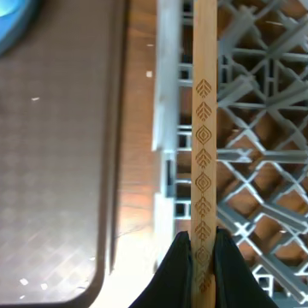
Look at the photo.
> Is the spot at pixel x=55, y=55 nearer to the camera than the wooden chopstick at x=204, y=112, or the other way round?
The wooden chopstick at x=204, y=112.
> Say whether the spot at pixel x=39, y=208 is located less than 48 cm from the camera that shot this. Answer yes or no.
Yes.
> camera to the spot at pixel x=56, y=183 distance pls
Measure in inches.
11.2 in.
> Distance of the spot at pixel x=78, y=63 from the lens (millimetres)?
283 mm.
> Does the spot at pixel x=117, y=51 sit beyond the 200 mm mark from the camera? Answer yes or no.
Yes.
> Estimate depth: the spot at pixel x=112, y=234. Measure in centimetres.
28.2 cm.
